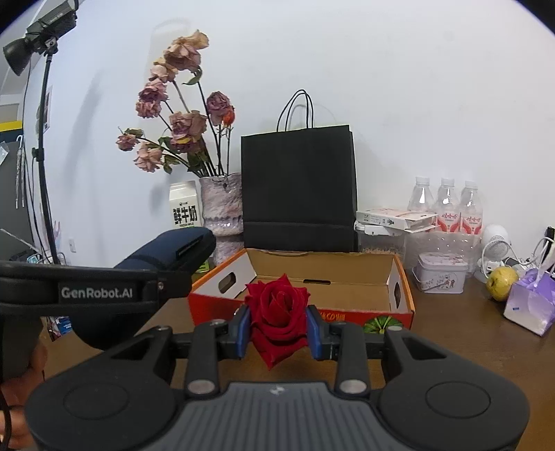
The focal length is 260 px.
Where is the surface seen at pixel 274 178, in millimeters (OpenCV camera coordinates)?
(-8, -157, 550)

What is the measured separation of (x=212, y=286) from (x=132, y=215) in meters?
0.71

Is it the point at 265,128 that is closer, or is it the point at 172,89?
the point at 265,128

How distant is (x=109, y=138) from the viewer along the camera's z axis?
87.2cm

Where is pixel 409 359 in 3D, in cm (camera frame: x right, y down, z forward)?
(3.9, 3.2, 6.5)

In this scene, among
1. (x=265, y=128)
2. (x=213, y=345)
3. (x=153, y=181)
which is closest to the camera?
(x=213, y=345)

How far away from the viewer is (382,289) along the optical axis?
0.50 meters

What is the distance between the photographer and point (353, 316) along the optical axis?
1.001ft

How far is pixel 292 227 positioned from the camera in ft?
1.84

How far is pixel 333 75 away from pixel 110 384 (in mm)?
692

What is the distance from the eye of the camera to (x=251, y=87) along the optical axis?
60.9 centimetres

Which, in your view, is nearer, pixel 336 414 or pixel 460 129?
pixel 336 414

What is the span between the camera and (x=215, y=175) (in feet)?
2.07

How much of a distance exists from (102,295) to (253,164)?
519mm

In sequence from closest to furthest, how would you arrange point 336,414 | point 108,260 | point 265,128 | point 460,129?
point 336,414 < point 460,129 < point 265,128 < point 108,260

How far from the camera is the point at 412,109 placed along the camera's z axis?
482 millimetres

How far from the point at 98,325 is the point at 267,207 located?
49.5 cm

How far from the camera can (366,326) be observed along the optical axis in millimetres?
304

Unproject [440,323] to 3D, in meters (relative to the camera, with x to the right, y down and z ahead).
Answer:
(0.271, 0.122, 0.357)

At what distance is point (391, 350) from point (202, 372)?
0.06m

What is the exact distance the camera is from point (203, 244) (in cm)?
20.8

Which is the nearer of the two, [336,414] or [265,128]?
[336,414]

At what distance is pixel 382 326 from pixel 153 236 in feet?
2.88
